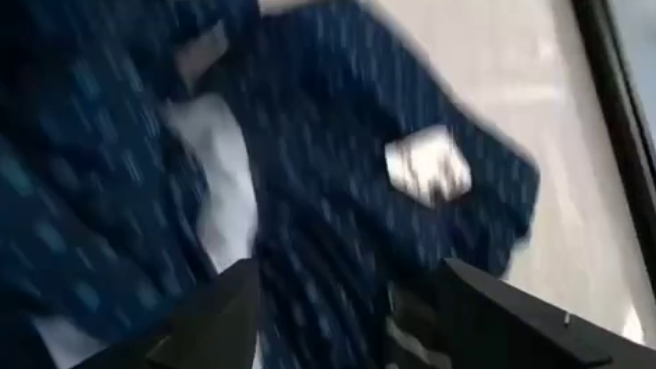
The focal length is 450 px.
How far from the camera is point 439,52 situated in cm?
31.8

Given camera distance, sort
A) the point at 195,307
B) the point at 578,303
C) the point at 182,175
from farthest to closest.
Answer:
the point at 578,303, the point at 182,175, the point at 195,307

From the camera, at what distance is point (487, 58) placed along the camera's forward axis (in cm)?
33.2

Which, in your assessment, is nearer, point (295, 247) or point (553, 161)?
point (295, 247)

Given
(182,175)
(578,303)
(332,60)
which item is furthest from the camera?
(578,303)

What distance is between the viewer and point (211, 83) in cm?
22.2

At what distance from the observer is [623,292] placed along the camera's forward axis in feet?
1.062

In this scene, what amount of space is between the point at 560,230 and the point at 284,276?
21.3 cm

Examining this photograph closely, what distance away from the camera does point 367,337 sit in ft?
0.691

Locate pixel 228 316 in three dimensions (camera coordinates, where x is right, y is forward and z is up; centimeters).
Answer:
(-1.7, 7.6, -2.3)

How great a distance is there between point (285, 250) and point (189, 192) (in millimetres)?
51

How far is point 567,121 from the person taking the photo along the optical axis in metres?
0.346

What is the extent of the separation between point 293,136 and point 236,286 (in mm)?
150

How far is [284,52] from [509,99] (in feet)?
0.584

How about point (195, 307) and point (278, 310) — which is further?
point (278, 310)

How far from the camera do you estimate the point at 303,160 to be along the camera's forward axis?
22.3cm

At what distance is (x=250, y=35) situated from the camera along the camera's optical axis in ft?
0.763

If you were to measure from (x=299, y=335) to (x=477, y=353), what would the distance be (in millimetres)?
121

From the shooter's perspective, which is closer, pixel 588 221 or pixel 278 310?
pixel 278 310

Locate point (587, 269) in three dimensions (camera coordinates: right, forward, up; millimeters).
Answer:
(178, 317, -59)

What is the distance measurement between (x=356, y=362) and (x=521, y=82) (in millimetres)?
241

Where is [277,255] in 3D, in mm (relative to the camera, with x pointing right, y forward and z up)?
(-23, 203, -33)

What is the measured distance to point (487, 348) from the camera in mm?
83
